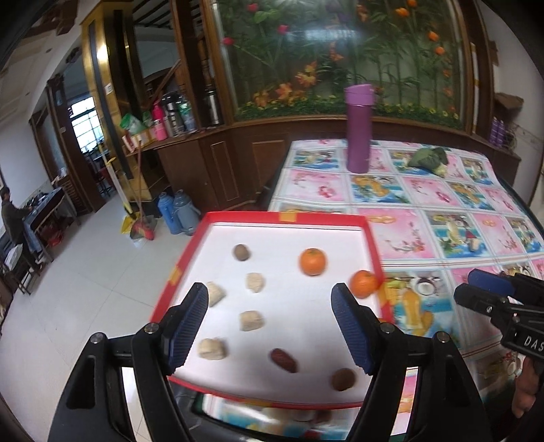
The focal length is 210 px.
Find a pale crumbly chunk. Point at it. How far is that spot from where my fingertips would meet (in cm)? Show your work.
Where the fingertips would meet: at (269, 284), depth: about 13.1 cm
Pale crumbly chunk: at (251, 320), depth: about 20.5 cm
Ahead = object depth - fingertip depth = 20.5 - 13.1 = 7.4 cm
Right of the fingertips: about -1.9 cm
Down from the fingertips: about 6.0 cm
Total distance = sqrt(ahead^2 + right^2 + down^2) = sqrt(7.4^2 + (-1.9)^2 + 6.0^2) = 9.7 cm
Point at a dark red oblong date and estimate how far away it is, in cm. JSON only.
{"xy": [283, 359], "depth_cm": 17.4}
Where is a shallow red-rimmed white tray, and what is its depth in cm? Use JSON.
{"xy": [289, 219], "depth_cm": 33.2}
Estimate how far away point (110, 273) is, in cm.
142.4
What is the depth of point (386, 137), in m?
1.122
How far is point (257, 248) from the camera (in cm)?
31.1
